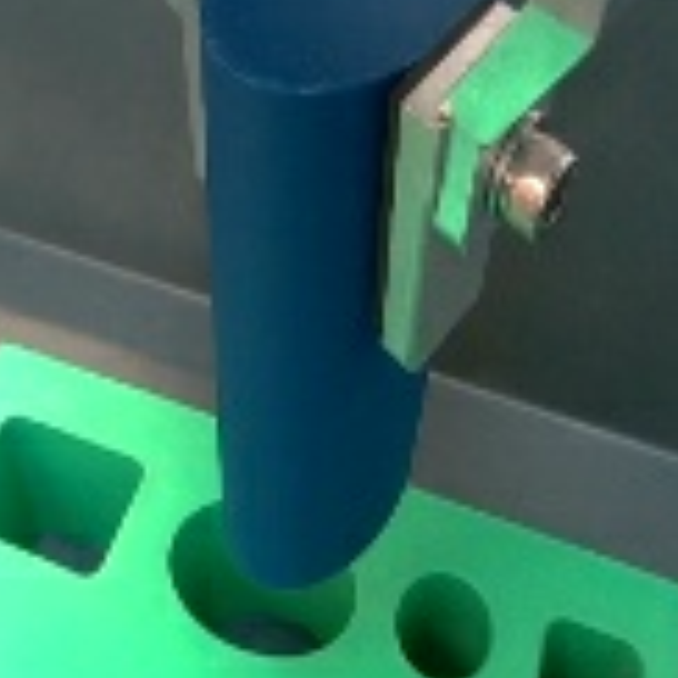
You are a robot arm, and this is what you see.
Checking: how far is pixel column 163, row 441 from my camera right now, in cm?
Somewhere near 27 cm.

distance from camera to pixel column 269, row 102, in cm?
Somewhere near 11 cm.

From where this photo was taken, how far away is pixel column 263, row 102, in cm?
Approximately 11 cm.

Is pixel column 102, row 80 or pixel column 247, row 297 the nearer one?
That's pixel column 247, row 297.

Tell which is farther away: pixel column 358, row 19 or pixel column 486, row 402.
Pixel column 486, row 402, by depth.

